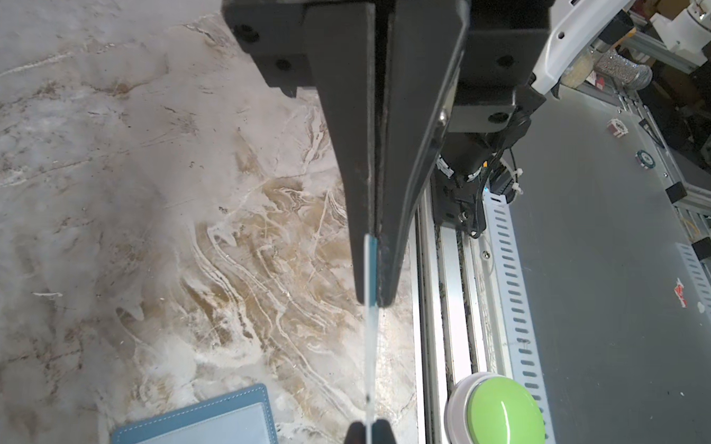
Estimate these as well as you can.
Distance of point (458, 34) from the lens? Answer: Its depth is about 9.9 centimetres.
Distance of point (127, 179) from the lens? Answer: Its depth is about 34.3 centimetres.
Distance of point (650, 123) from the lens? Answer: Its depth is about 77.8 centimetres.
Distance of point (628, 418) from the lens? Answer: Its depth is about 37.9 centimetres.
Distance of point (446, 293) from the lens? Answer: Its depth is about 39.0 centimetres.
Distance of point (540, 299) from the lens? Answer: Its depth is about 42.3 centimetres.
